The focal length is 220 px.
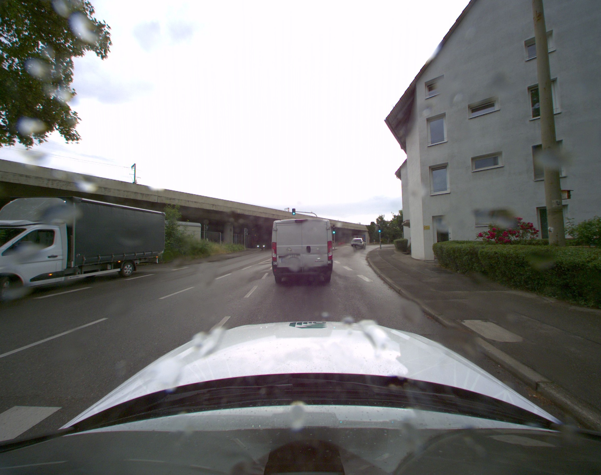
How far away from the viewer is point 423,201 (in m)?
12.5

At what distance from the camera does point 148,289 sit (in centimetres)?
732

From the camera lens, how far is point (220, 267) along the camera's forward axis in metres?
13.3

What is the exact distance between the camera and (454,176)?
459 inches

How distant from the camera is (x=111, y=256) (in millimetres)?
9395

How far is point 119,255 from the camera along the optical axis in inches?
392

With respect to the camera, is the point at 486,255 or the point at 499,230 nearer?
the point at 486,255

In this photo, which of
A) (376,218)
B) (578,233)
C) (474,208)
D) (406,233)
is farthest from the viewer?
(376,218)

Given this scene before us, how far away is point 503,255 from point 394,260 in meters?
7.77

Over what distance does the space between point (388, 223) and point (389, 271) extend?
241 ft

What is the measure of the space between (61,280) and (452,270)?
14.1 metres

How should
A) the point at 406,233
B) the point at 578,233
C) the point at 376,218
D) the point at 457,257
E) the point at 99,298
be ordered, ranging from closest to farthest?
1. the point at 578,233
2. the point at 99,298
3. the point at 457,257
4. the point at 406,233
5. the point at 376,218

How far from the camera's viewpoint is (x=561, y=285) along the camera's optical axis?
458cm

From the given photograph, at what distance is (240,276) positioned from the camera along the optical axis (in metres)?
9.76

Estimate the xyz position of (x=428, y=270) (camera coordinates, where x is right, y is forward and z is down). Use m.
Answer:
(5.02, 9.11, 1.37)

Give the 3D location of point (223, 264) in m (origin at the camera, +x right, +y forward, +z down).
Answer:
(-5.34, 14.87, 1.86)

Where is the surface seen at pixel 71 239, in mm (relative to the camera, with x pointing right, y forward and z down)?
(-8279, 7971, 129)

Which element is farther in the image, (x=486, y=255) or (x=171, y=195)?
(x=171, y=195)

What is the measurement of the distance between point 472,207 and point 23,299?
17.4 m

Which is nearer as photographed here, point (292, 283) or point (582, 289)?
point (582, 289)

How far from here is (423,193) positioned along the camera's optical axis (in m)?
12.5

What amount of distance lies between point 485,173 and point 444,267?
209 inches

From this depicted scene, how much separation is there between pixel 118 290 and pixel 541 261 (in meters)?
11.5
